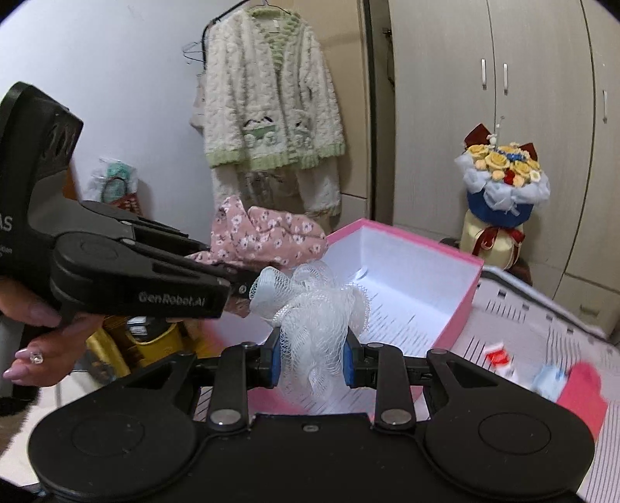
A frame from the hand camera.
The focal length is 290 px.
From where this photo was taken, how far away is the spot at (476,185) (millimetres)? 595 millimetres
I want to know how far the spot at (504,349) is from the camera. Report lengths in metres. 0.335 metres
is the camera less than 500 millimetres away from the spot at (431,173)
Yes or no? No
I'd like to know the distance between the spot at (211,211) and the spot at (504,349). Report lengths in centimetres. 159.2 centimetres
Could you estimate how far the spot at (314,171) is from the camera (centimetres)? 121.9 centimetres
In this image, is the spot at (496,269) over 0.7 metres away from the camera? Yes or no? No
